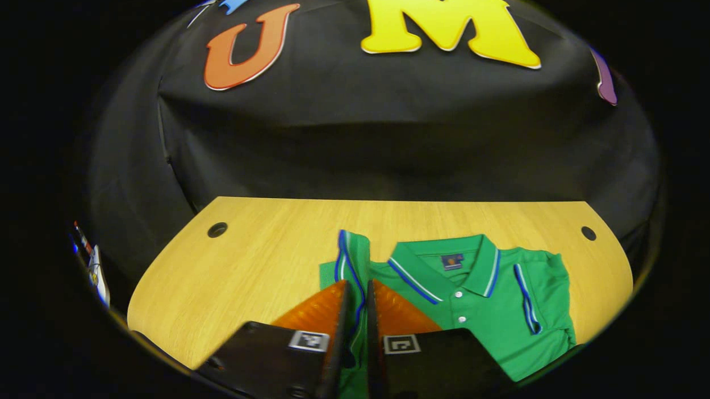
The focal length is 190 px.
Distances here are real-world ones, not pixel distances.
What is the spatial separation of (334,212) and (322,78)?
30.5 centimetres

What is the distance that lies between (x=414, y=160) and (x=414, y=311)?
0.306m

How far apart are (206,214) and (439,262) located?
0.600m

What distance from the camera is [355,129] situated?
309 millimetres

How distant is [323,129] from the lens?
31.8 cm

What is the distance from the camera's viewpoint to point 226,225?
0.365m

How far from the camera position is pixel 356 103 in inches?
10.74

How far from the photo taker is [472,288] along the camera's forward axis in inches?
6.97

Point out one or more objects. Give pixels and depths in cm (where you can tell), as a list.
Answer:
- wooden table (263, 260): 27.8 cm
- green polo shirt (491, 311)

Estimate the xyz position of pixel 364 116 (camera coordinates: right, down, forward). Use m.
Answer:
(0.018, -0.166, 0.287)

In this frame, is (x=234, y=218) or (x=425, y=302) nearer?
(x=425, y=302)

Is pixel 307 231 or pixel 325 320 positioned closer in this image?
pixel 325 320

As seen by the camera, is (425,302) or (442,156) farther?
(442,156)

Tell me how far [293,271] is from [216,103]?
0.444 metres

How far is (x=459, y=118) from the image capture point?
267 mm

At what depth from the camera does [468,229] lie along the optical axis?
0.302 m

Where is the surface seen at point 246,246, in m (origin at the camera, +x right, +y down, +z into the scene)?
(-0.219, 0.108, 0.308)

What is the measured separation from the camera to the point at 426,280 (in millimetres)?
207
